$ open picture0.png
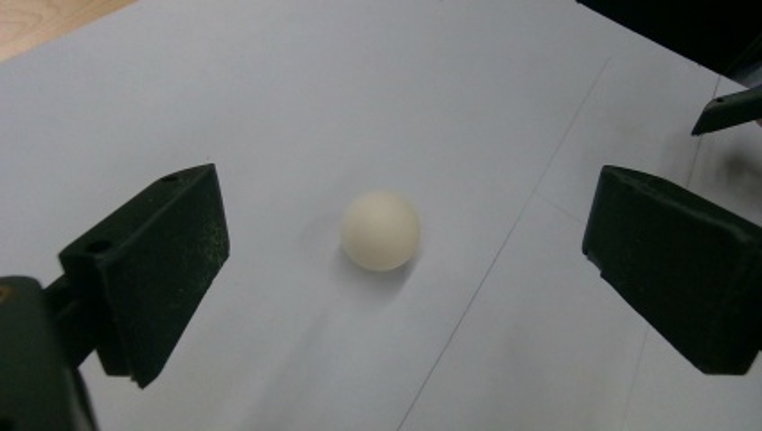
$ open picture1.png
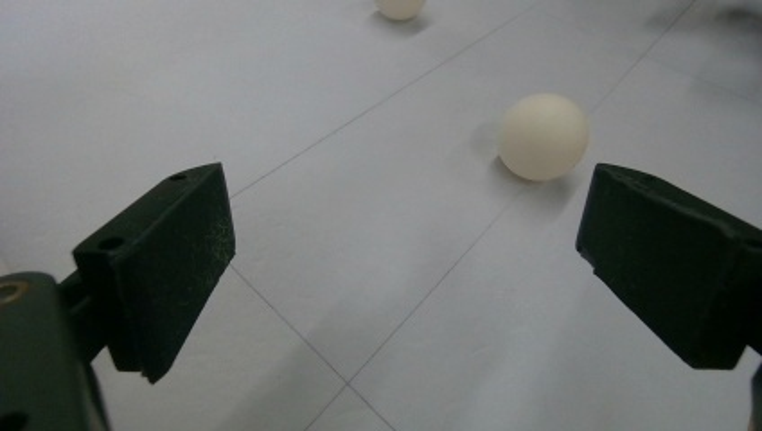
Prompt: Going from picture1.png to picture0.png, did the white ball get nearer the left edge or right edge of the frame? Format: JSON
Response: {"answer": "left edge"}

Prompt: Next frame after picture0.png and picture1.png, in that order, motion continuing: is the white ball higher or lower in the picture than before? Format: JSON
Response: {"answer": "higher"}

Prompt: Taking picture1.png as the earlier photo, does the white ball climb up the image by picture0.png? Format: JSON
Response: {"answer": "no"}

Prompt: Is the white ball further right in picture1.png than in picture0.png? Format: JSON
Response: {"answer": "yes"}

